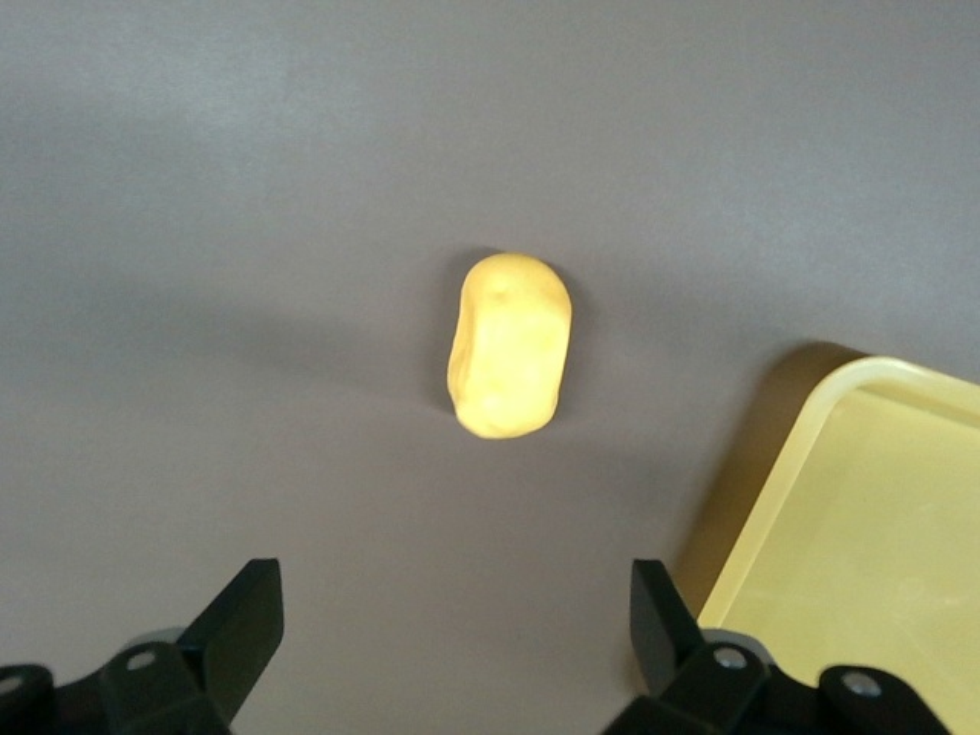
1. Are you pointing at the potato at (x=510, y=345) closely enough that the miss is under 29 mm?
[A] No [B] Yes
A
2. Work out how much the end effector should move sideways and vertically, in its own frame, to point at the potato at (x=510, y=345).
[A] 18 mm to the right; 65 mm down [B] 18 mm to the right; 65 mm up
B
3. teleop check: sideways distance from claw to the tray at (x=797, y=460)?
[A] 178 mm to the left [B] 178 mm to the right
B
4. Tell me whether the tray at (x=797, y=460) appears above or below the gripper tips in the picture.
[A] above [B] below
A
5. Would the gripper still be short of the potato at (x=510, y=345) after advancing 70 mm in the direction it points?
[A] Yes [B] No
A
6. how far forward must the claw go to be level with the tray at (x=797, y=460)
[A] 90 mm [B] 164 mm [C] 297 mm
B
